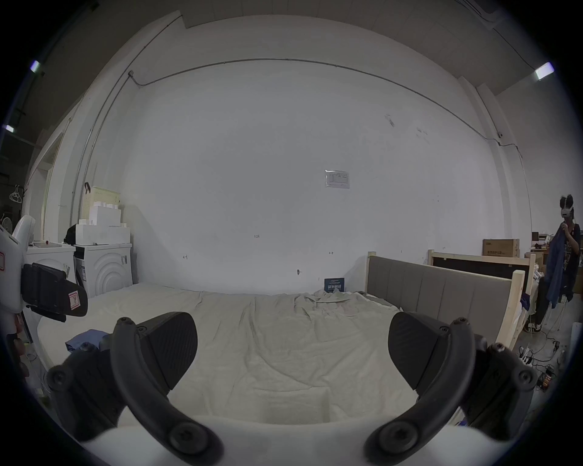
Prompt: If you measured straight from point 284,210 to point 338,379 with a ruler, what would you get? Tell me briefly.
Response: approx 1.19 m

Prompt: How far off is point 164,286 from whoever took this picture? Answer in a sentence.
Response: Point 164,286 sits about 1.16 m away.

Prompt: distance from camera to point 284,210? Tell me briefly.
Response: Close to 1.39 m.

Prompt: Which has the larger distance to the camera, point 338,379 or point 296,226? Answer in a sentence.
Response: That would be point 296,226.

